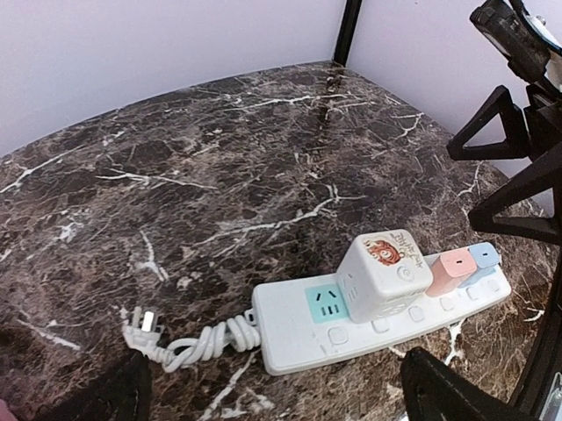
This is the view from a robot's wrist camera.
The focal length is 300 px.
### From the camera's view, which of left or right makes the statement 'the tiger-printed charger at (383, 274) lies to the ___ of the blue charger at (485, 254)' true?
left

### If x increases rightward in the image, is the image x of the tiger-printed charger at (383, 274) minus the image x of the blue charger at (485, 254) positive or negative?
negative

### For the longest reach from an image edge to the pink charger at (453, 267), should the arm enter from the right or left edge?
left

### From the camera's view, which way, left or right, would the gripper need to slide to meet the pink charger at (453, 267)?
right

